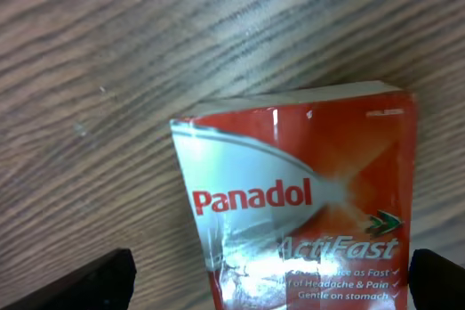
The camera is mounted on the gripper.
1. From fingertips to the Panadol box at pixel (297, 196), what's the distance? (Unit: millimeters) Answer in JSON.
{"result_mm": 26}
